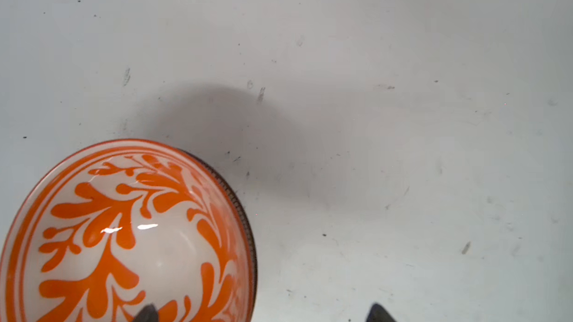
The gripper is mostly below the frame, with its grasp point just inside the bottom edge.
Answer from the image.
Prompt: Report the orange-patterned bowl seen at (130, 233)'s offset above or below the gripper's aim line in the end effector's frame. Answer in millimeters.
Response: It's 45mm down in the gripper's frame.

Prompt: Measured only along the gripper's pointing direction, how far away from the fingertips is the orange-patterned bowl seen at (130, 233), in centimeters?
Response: 8.4cm from the fingertips.

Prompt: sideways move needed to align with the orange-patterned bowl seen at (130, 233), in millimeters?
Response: About 79mm left, I think.

